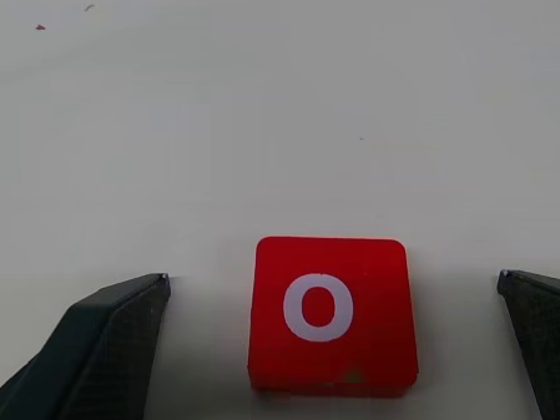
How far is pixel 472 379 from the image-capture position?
3.92 inches

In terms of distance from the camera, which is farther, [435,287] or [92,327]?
[435,287]

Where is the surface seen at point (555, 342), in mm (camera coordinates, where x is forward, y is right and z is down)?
(80, 46, 22)

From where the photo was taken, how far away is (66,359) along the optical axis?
0.210ft

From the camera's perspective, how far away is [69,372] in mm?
62

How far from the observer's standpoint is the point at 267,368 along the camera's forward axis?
90 mm

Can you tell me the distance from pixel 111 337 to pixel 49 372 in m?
0.010

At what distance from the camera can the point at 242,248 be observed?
0.118 m

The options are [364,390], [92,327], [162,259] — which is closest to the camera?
[92,327]

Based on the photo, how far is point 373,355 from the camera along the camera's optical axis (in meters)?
0.092

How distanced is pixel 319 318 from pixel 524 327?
39mm

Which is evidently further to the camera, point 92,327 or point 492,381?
point 492,381

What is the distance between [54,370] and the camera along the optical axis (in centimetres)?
6.2

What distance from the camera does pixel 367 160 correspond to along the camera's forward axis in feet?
0.448

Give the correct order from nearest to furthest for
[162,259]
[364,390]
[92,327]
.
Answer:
[92,327], [364,390], [162,259]

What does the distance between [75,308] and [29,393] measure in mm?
16

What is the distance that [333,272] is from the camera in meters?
0.102

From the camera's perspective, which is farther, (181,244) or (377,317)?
(181,244)

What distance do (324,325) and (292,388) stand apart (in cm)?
1.4

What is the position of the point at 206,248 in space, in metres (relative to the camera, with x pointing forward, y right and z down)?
(0.117, -0.017, 0.009)

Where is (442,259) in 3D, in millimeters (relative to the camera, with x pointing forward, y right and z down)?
(116, 39, 12)

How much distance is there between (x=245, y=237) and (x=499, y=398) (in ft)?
0.216

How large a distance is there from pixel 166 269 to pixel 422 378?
6.1 cm
